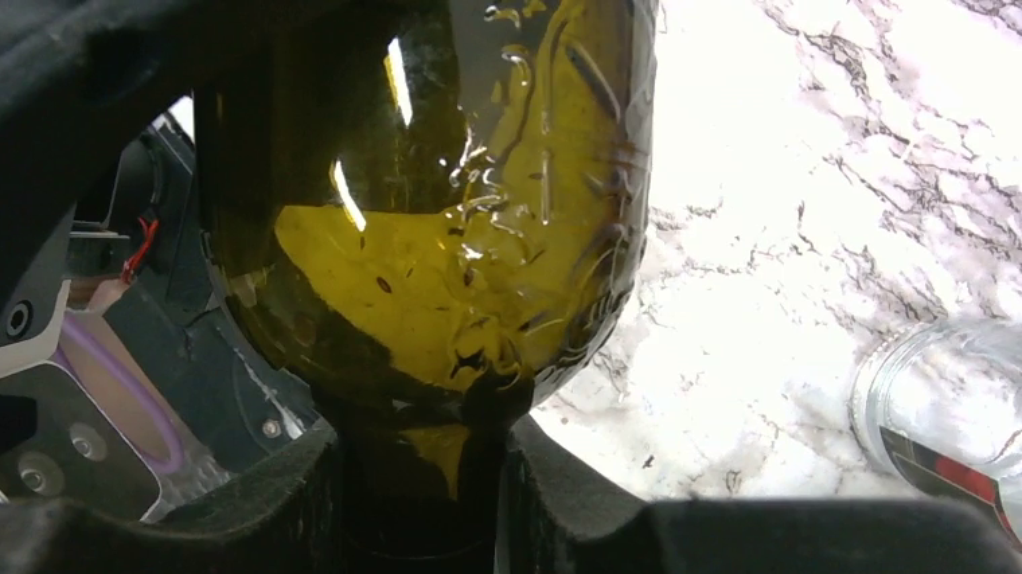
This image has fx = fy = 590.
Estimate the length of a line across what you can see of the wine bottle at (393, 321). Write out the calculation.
True span ≈ 6.3 cm
Opposite edges: (236, 321), (613, 321)
Apparent span = 613 - 236 = 377 px
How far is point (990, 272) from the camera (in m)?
0.297
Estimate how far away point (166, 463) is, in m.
0.393
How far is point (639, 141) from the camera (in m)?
0.092
